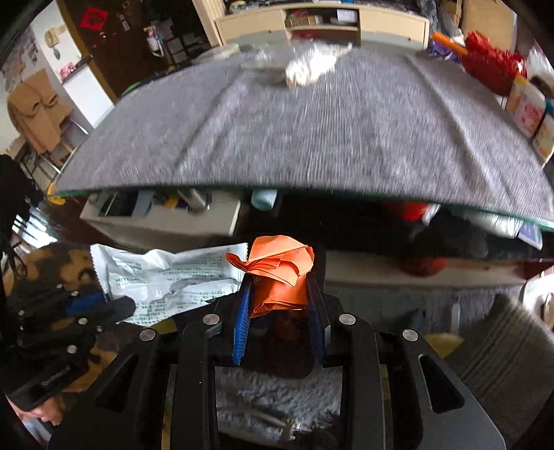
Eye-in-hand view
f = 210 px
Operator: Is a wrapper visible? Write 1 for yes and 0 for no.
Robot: 1
